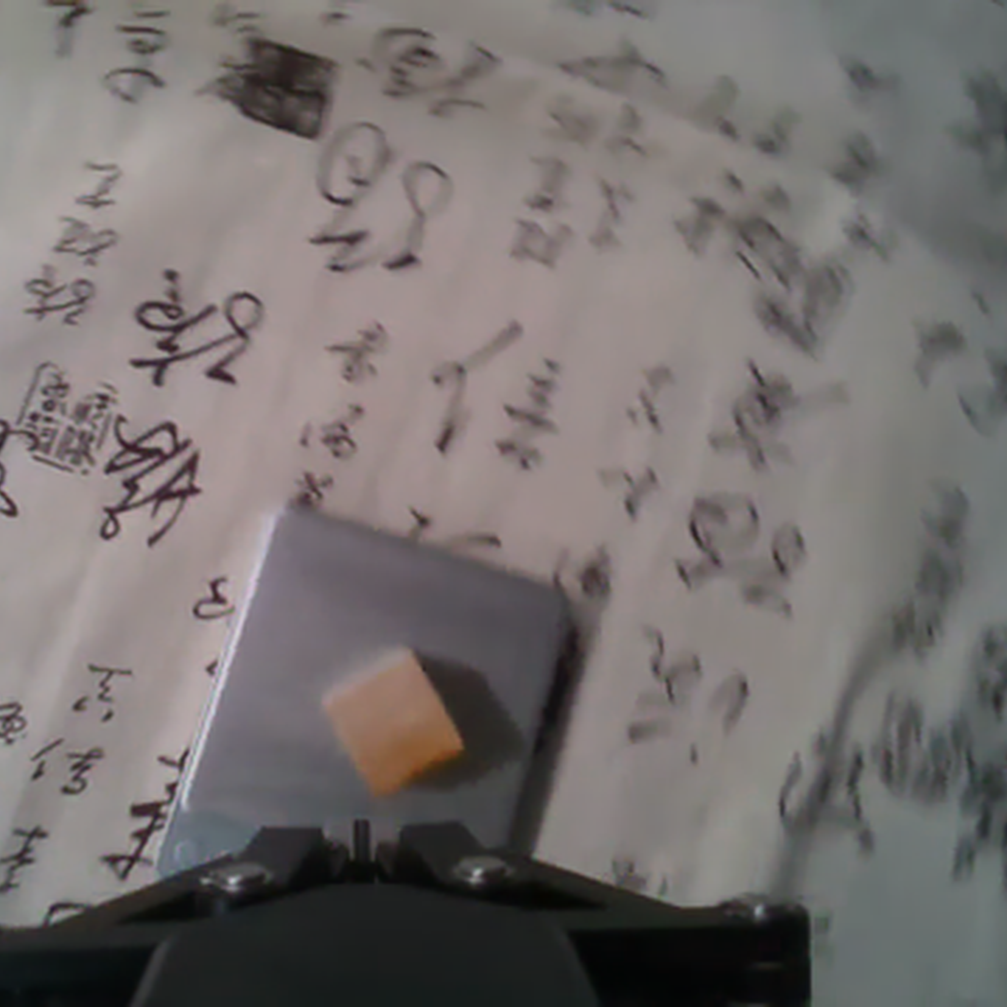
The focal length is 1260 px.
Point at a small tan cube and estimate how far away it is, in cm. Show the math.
Position in the image: (387, 711)
Edges: (363, 671), (421, 777)
Size in the image = √((421 − 363)² + (777 − 671)²) = 121 px
Actual size ≈ 3.5 cm
Depth = focal length × actual size / size in the image = 1260 × 3.5 / 121 = 36.4 cm
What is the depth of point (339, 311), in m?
0.42
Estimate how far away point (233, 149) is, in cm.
42.3
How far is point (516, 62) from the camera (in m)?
0.41
